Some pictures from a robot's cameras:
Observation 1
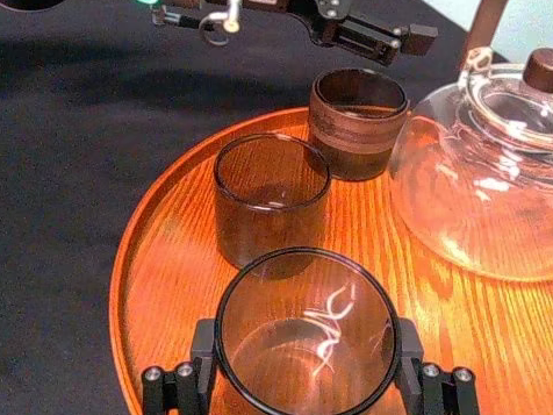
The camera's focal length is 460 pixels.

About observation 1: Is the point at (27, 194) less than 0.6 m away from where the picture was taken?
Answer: Yes.
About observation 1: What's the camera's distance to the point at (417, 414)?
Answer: 0.154 m.
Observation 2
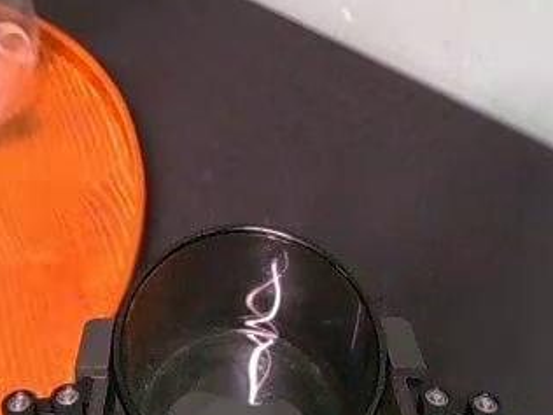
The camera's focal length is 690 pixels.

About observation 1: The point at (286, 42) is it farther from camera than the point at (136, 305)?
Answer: Yes.
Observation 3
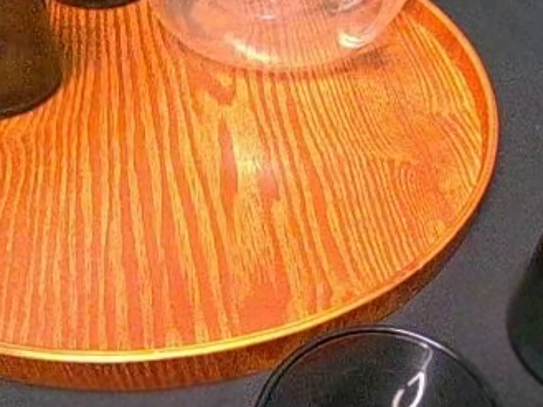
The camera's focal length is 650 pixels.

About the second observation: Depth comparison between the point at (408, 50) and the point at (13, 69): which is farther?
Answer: The point at (408, 50).
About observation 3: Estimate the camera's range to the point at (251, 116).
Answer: 0.329 m.
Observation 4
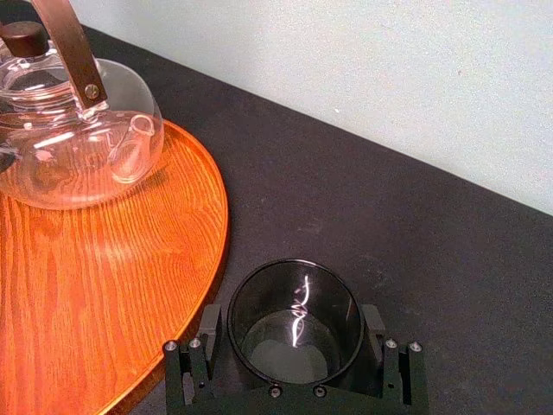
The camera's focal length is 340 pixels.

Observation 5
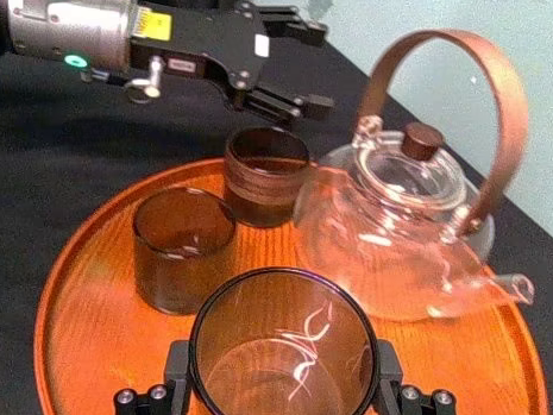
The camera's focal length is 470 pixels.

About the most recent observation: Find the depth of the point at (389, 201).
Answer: 0.306 m.
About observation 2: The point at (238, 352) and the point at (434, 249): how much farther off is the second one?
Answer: 0.107 m.
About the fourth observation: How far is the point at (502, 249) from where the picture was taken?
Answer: 0.261 m.
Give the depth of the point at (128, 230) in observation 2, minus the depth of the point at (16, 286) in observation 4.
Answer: 0.069 m.
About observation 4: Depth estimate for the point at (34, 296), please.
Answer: 0.227 m.
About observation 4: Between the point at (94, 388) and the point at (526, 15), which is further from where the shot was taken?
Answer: The point at (526, 15).
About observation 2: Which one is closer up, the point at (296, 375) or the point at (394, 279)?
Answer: The point at (296, 375).
